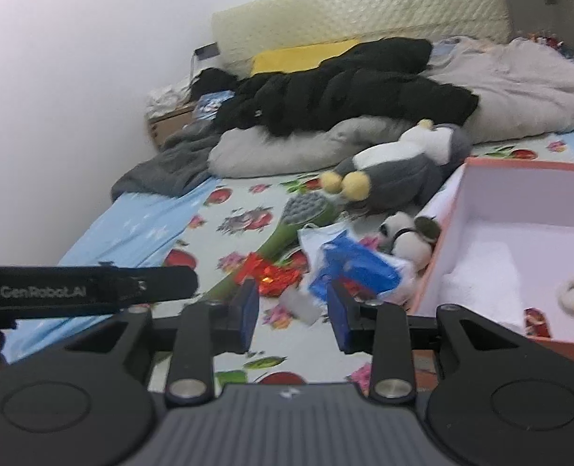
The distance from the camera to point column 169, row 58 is 193.9cm.
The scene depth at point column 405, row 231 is 51.6cm.
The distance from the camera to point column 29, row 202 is 126.5cm.
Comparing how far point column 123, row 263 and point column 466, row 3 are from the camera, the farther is point column 466, row 3.
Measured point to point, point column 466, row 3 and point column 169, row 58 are 185.9cm apart.
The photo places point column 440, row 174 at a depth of 61.8cm.
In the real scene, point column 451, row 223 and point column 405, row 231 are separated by 10.3cm, point to point.
